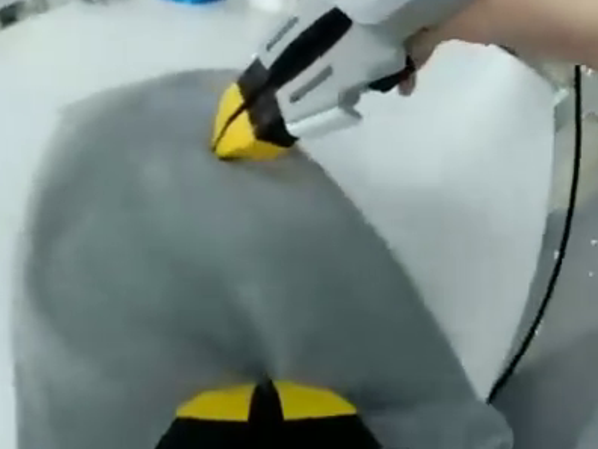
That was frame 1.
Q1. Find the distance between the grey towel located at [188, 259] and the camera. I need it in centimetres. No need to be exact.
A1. approximately 15 centimeters

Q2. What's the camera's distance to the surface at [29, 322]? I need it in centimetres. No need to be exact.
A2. approximately 10 centimeters

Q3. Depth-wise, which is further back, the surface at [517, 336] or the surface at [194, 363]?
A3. the surface at [517, 336]

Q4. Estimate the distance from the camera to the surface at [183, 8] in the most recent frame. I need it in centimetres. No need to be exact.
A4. approximately 52 centimeters

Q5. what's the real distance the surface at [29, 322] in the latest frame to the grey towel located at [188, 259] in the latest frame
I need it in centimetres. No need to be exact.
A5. approximately 9 centimeters

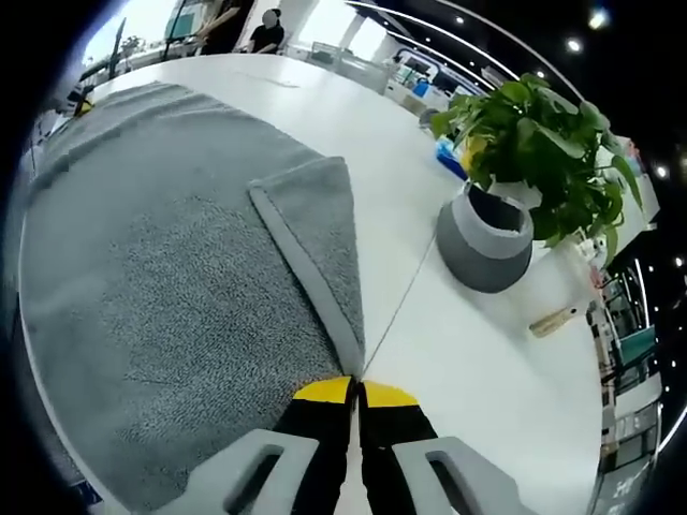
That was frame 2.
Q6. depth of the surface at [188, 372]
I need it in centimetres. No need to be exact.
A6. approximately 8 centimeters

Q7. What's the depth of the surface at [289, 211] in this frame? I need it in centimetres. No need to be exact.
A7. approximately 16 centimeters

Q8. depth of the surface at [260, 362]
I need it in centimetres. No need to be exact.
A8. approximately 10 centimeters

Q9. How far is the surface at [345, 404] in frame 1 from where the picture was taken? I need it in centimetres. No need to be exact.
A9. approximately 9 centimeters

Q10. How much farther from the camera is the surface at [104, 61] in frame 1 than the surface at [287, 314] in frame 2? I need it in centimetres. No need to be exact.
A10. 19 centimeters

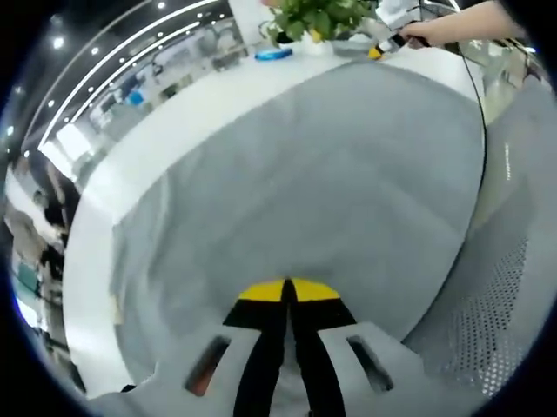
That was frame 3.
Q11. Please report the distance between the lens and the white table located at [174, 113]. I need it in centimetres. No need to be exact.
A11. approximately 51 centimeters

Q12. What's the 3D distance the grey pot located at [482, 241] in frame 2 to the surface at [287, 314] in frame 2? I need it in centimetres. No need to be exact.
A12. approximately 18 centimeters

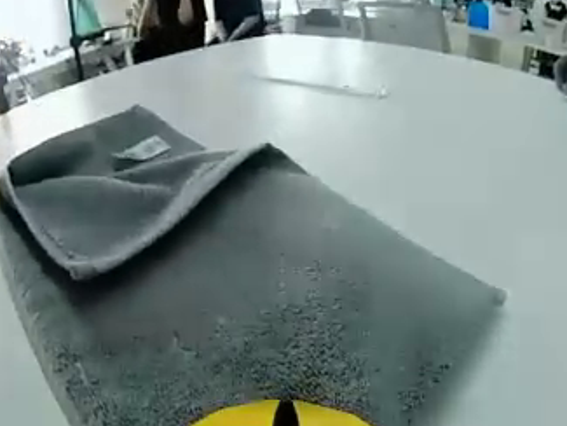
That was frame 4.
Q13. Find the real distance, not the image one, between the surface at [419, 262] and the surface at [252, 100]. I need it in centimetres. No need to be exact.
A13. approximately 37 centimeters

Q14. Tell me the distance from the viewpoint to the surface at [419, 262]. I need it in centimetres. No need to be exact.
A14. approximately 17 centimeters

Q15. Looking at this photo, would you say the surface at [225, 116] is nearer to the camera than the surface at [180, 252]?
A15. no

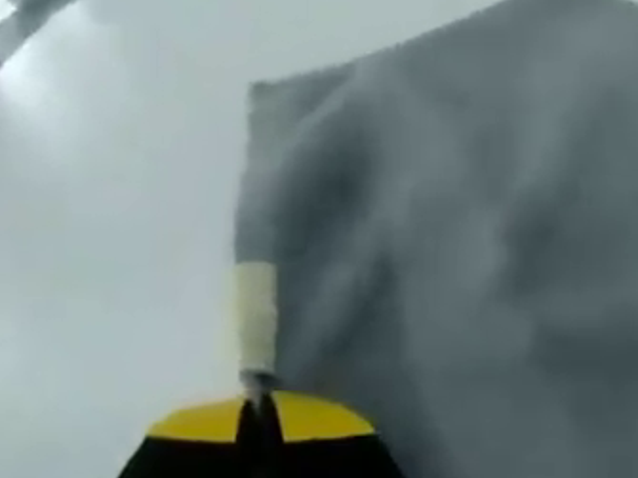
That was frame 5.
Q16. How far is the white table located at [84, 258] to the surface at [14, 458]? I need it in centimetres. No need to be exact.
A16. approximately 11 centimeters

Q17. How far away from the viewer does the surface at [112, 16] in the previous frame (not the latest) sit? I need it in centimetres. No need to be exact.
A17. approximately 328 centimeters

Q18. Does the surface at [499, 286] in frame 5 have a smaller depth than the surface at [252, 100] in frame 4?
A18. yes

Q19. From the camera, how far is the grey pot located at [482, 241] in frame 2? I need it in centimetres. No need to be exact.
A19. approximately 19 centimeters

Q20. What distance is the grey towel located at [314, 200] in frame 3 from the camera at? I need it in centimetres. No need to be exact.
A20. approximately 16 centimeters

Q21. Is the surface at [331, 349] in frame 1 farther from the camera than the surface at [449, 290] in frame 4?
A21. no

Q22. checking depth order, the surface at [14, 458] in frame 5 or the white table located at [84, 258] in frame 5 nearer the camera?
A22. the surface at [14, 458] in frame 5

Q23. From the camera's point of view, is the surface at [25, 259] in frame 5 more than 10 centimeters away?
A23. yes

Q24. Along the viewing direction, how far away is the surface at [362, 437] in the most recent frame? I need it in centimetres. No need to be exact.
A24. approximately 9 centimeters

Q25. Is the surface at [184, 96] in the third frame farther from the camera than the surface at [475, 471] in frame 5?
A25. yes

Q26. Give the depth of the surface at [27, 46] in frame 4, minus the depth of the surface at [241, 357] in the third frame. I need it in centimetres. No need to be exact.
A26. 232 centimeters

